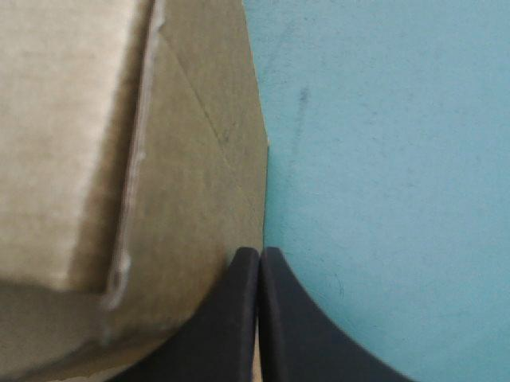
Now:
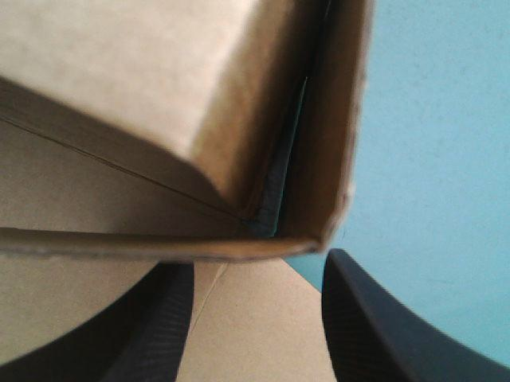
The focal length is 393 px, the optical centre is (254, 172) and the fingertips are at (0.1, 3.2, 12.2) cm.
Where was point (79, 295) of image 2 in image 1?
out of view
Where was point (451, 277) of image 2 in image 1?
[465, 307]
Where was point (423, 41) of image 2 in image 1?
[364, 81]
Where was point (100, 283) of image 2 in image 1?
out of view
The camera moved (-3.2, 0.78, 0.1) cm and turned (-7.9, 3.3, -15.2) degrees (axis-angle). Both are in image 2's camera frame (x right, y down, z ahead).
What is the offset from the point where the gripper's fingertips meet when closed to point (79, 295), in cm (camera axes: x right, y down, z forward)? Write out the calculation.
Same point in image 1: out of view, so can't triangulate
Depth ≈ 22.4 cm
Right of the camera = (x - centre x) · depth / focal length = (79 - 254) · 22.4 / 393 = -10.0 cm
Down from the camera = (y - centre y) · depth / focal length = (295 - 172) · 22.4 / 393 = 7.0 cm
From the fingertips = (right, down, depth) - fingertips = (-10.0, 7.0, 22.4) - (0.1, 3.2, 12.2) = (-10.1, 3.8, 10.2) cm
Would the fingertips close on that exact spot? no
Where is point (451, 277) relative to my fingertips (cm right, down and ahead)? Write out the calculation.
Same point in image 1: (465, 307)
Lens distortion: small
With the camera's turn undone = (465, 307) rotated by (7.9, -3.3, 15.2) degrees = (396, 290)
Shift in x = 396 - 451 = -55 px
Pixels from centre = 396 - 254 = 142 px
Depth = (focal length · move right - pixels from centre · move ahead) / shift = (393 · (-3.2) - 142 · 0.1) / (-55) = (-1257.6 - 14.2) / (-55) = -1271.8 / (-55) = 23.1 cm
Right of the camera = (x - centre x) · depth / focal length = (451 - 254) · 23.1 / 393 = 11.6 cm
Down from the camera = (y - centre y) · depth / focal length = (277 - 172) · 23.1 / 393 = 6.2 cm
From the fingertips = (right, down, depth) - fingertips = (11.6, 6.2, 23.1) - (0.1, 3.2, 12.2) = (11.5, 3.0, 10.9) cm
Would the fingertips close on that exact spot? no
